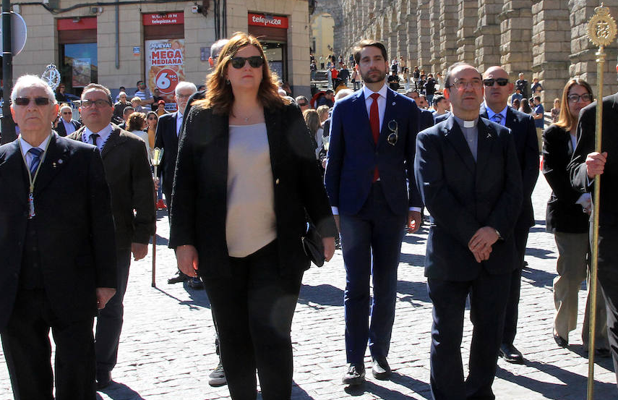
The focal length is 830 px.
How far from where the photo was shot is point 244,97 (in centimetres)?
398

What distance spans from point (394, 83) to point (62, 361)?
30.5 metres

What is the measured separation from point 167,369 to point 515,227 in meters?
2.44

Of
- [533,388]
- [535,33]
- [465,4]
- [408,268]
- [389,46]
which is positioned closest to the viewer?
[533,388]

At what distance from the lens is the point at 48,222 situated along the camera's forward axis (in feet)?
12.7

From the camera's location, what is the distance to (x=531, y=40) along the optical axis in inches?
1231

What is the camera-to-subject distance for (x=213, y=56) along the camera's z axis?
4986 mm

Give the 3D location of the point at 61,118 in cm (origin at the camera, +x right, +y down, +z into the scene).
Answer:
(-396, -130, 1363)

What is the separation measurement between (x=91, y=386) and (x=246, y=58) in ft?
5.64

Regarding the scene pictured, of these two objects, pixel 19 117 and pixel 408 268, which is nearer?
pixel 19 117

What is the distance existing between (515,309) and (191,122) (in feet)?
8.56

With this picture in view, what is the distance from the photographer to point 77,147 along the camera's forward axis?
4001 mm

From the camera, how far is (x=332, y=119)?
536 centimetres

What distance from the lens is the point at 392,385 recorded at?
499 centimetres

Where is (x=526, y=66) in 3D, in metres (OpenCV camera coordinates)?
(8.44, -5.16, 31.47)

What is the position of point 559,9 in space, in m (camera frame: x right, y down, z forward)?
(8.44, -6.41, 27.18)

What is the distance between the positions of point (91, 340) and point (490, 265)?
1968 mm

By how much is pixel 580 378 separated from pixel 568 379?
0.23ft

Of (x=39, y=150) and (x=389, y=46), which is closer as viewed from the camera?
(x=39, y=150)

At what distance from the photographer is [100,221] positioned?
156 inches

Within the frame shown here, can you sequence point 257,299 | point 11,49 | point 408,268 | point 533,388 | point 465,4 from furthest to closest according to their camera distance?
point 465,4
point 11,49
point 408,268
point 533,388
point 257,299

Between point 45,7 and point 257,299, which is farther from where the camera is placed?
point 45,7

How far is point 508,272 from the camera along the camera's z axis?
164 inches
